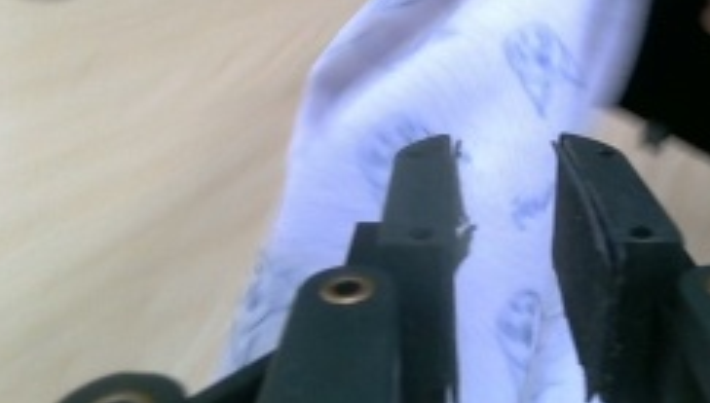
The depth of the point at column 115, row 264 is 29.6 centimeters.
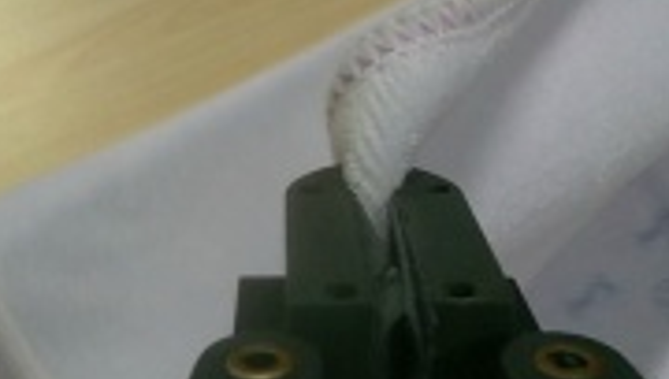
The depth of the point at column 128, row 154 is 31.2 centimeters.
